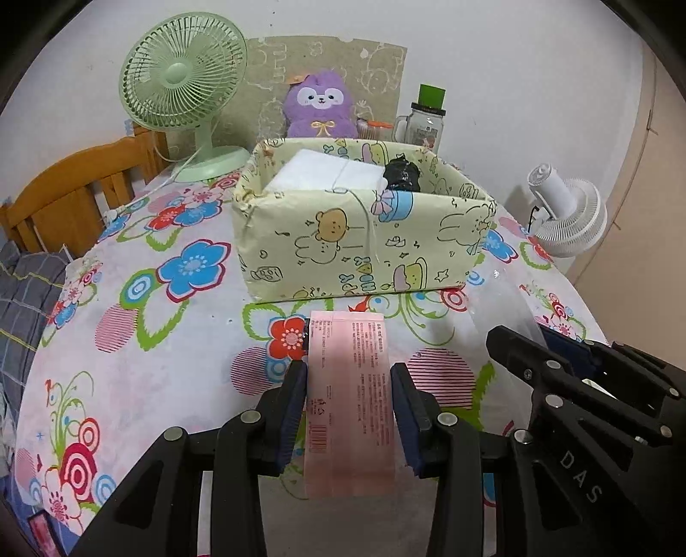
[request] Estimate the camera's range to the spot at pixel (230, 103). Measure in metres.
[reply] about 0.425 metres
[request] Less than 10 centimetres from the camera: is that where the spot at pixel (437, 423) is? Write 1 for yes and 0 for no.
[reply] 1
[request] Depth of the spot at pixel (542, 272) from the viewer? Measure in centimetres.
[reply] about 28.7 centimetres
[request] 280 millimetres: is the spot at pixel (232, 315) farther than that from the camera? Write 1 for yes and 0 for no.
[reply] 0
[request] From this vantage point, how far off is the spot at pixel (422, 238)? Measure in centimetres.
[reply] about 18.4 centimetres
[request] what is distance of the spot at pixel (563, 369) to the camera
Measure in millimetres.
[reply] about 77 millimetres
